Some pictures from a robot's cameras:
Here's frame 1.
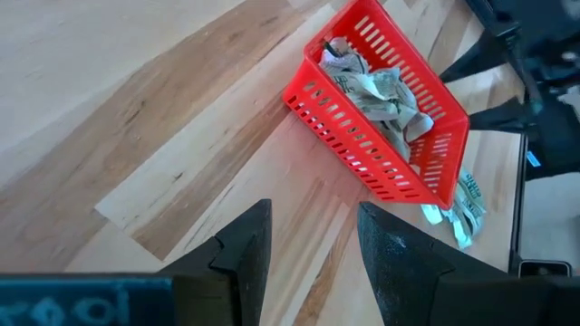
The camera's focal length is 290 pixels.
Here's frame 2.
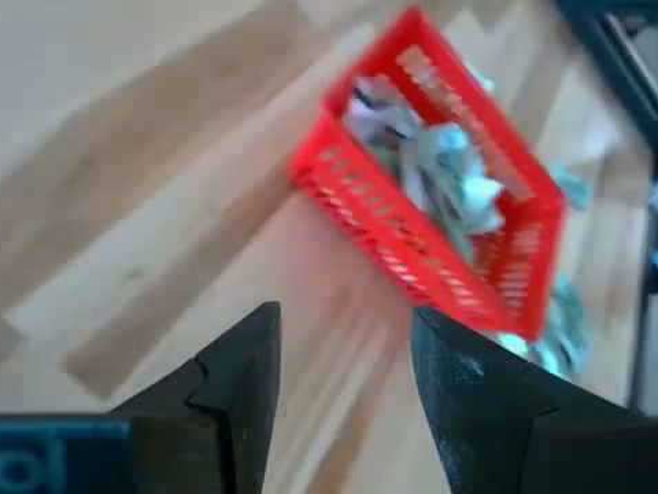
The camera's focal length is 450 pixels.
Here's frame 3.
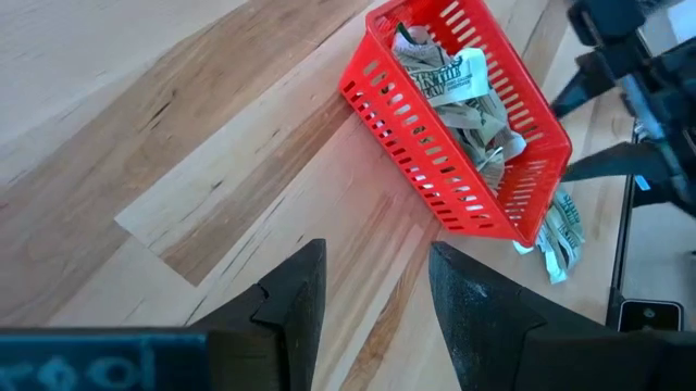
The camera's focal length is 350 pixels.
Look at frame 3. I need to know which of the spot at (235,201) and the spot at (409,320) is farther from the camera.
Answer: The spot at (409,320).
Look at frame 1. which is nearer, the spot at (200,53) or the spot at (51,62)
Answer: The spot at (51,62).
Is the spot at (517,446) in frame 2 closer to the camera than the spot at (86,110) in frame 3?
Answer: Yes.
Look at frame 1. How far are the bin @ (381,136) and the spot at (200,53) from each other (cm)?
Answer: Approx. 13.5 centimetres.
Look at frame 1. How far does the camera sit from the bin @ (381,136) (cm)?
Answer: Approx. 18.8 centimetres.
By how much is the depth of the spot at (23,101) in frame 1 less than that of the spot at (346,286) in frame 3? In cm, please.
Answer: 5.1 centimetres.
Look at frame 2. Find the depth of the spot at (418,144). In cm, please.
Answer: Approx. 25.2 centimetres.
